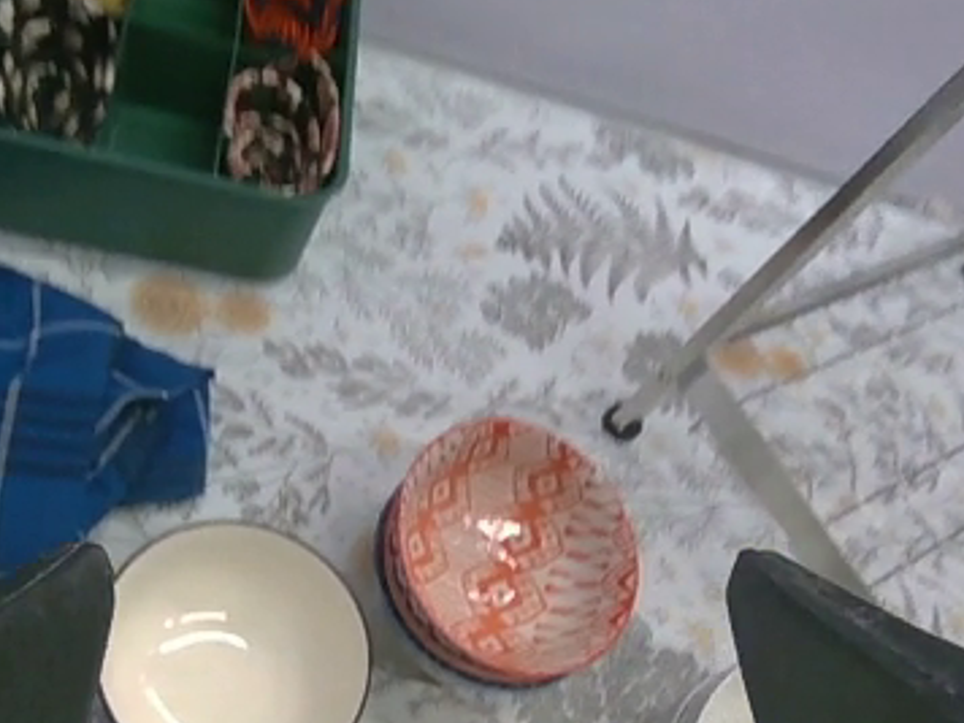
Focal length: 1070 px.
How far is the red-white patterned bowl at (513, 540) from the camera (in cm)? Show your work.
True span ≈ 11.7 cm
Edges: (425, 452), (604, 651)
Span in pixels = √((604 - 425)² + (651 - 452)²) = 268 px
Distance = focal length · true span / span in pixels = 1070 · 11.7 / 268 = 46.7 cm
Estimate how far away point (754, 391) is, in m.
0.678
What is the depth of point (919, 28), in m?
0.716
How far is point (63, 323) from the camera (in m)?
0.478
